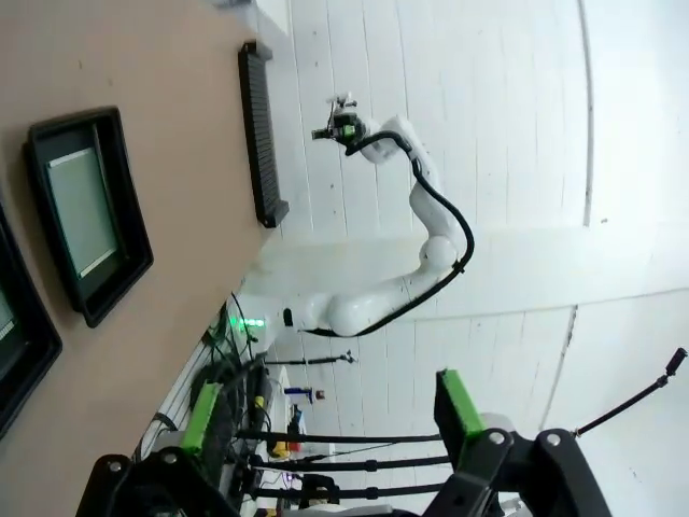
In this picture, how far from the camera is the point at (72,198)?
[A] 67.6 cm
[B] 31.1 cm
B
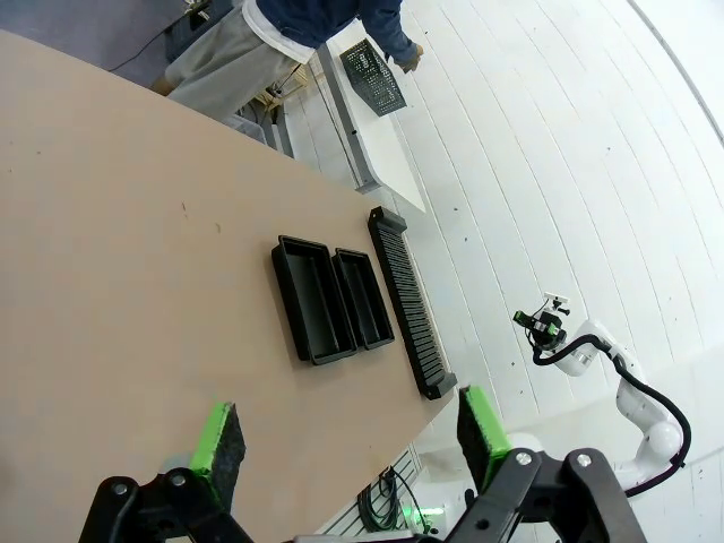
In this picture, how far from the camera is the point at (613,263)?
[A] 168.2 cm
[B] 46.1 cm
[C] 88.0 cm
A
